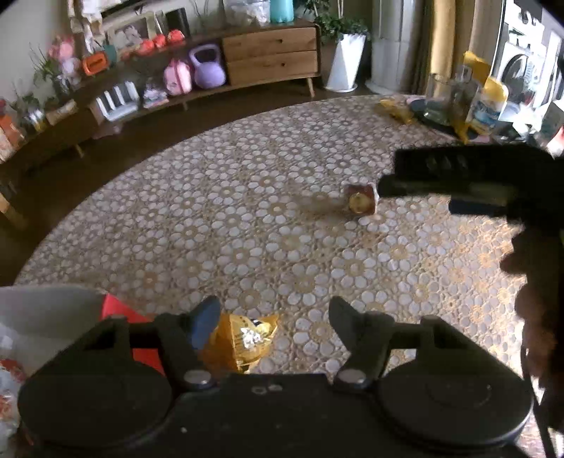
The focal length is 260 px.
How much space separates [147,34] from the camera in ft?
3.509

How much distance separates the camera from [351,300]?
0.212m

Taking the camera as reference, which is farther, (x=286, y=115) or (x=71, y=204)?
(x=71, y=204)

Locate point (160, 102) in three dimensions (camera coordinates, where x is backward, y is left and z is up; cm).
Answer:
(-123.1, 65.3, 77.6)

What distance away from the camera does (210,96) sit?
1.501m

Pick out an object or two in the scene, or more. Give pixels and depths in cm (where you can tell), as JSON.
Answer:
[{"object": "red pack", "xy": [120, 310]}, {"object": "gold packet", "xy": [246, 337], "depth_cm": 17.4}]

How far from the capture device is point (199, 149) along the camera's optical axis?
1.175ft

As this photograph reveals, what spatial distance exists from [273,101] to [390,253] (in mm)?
1411

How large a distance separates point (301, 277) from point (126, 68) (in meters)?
1.581

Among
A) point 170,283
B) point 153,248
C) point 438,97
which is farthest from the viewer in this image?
point 438,97

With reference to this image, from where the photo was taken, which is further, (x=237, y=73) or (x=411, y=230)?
(x=237, y=73)

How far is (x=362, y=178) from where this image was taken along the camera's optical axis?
0.963ft

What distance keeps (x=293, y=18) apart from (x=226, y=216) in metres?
1.454

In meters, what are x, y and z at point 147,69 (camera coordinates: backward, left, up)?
(-1.166, 0.761, 1.008)

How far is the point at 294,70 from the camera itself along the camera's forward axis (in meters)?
1.232

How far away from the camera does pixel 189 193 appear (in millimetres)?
305

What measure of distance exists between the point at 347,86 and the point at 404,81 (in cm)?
37.0

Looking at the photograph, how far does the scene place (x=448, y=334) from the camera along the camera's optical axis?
0.240 ft
